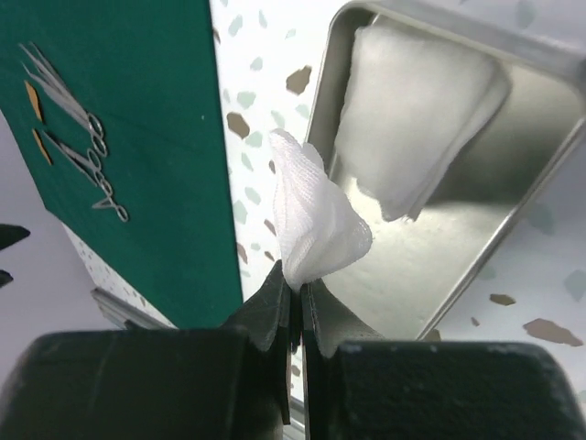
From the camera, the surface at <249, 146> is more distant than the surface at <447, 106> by 10.5 cm.
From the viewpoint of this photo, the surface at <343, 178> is 19.2 cm away.
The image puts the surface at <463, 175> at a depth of 14.8 cm.
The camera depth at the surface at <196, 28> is 21.4 cm.
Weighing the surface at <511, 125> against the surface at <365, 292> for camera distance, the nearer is the surface at <511, 125>.
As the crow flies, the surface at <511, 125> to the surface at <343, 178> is 8.3 cm.
